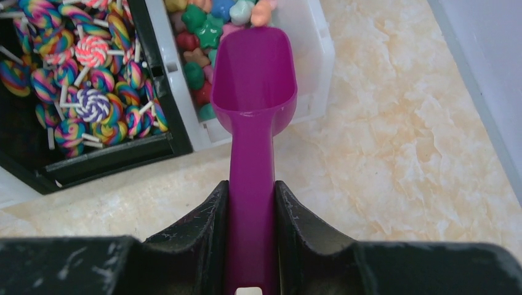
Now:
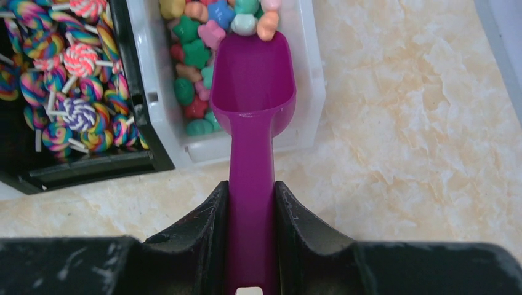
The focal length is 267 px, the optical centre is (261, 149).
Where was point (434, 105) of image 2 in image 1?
[427, 157]
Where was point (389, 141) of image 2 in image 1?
[387, 191]
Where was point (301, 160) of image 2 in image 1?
hidden
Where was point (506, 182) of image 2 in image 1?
[499, 232]
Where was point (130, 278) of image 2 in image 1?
on the gripper
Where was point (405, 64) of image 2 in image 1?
[399, 118]
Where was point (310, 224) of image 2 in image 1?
on the gripper
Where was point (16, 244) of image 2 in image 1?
on the gripper
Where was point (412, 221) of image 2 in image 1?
hidden
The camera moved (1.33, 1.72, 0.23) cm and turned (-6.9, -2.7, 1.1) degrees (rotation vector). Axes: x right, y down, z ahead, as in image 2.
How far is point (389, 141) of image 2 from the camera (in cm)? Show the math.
In image 1: (387, 191)
Lens distortion: small
With the camera's turn undone = (387, 191) rotated by (6.9, 2.7, -1.1) degrees = (402, 157)
Parallax in y = 157 - 141 = 16 px
Pixels from centre = 157 - 149 = 8 px
Depth = (focal length * move down - pixels from centre * move ahead) / parallax = (267 * 1.72 - 8 * 0.23) / 16 = (459.24 - 1.84) / 16 = 457.4 / 16 = 28.6 cm
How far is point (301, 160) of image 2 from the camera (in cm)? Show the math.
In image 1: hidden, so can't triangulate
Depth ~ 26.9 cm
